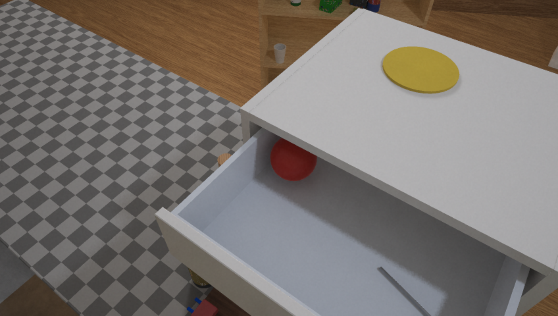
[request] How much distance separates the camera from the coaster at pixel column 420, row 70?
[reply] Roughly 21.6 inches.
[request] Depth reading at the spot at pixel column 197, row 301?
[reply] Roughly 30.4 inches.
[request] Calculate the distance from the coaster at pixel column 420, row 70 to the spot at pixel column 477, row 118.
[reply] Roughly 4.2 inches.
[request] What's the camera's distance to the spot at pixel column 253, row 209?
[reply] Roughly 20.6 inches.
